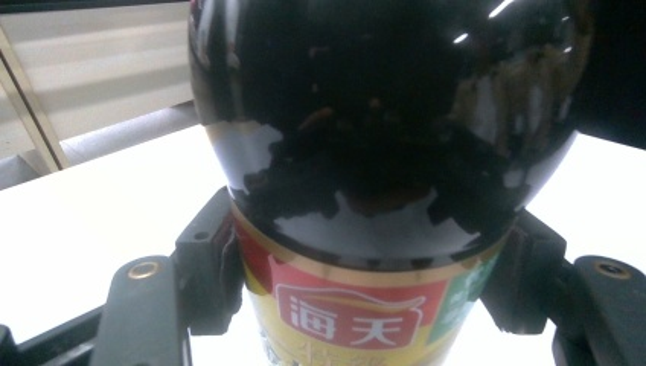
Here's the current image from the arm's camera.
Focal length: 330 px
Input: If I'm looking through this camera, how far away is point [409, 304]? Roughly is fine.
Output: 6 centimeters
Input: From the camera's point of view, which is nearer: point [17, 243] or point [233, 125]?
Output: Point [233, 125]
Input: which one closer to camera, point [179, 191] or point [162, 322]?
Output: Point [162, 322]
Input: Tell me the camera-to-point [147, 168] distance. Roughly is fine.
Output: 33 centimeters
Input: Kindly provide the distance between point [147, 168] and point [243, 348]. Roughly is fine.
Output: 24 centimeters
